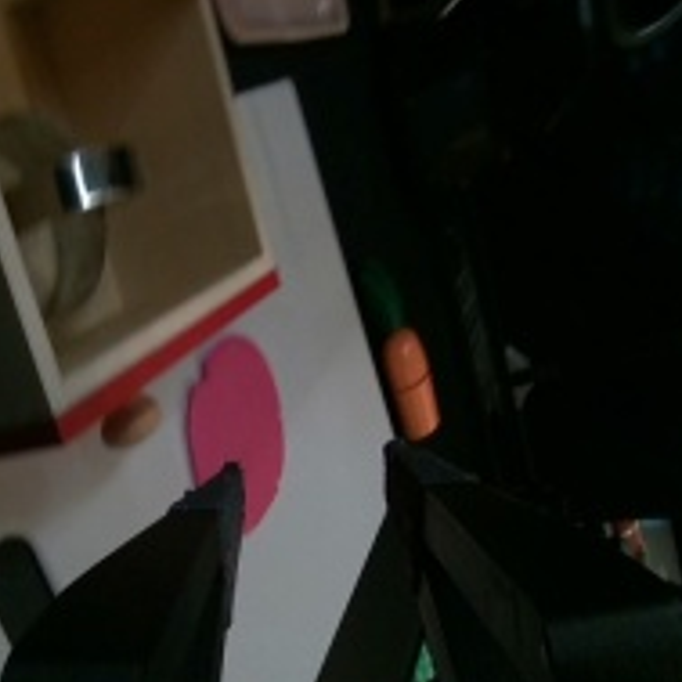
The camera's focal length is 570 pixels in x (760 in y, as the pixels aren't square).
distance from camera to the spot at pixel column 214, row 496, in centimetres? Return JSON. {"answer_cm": 11.8}
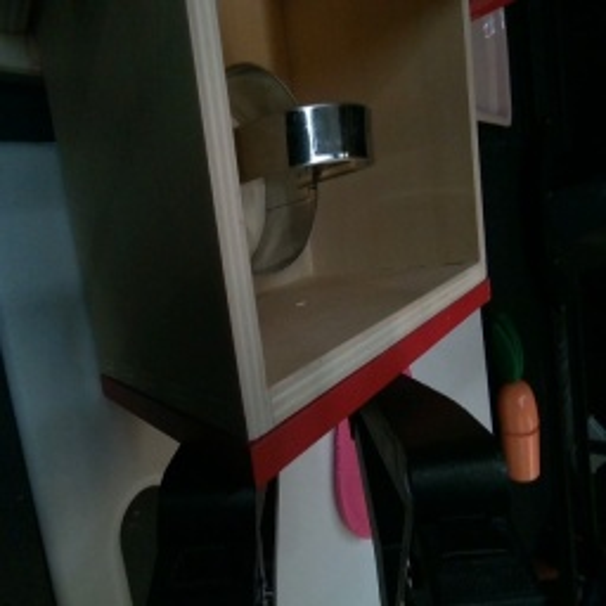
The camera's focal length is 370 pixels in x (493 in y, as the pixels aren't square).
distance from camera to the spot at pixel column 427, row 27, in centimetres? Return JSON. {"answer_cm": 13.6}
